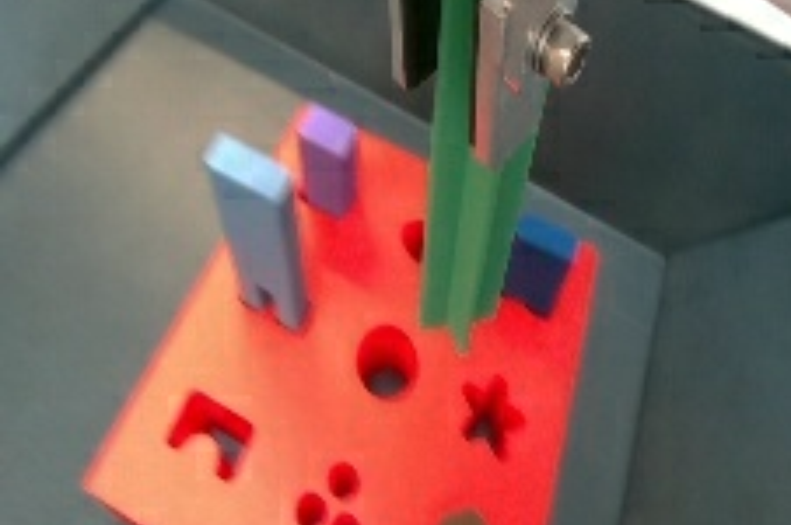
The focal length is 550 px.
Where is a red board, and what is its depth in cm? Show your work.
Position in the image: (327, 512)
Edges: (184, 307), (552, 494)
Apparent span = sqrt((552 - 184)^2 + (494 - 307)^2) = 413 px
True span ≈ 23.1 cm
Depth = focal length * true span / apparent span = 550 * 23.1 / 413 = 30.8 cm
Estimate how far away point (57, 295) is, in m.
0.376
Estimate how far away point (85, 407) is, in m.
0.345
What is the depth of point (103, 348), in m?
0.363
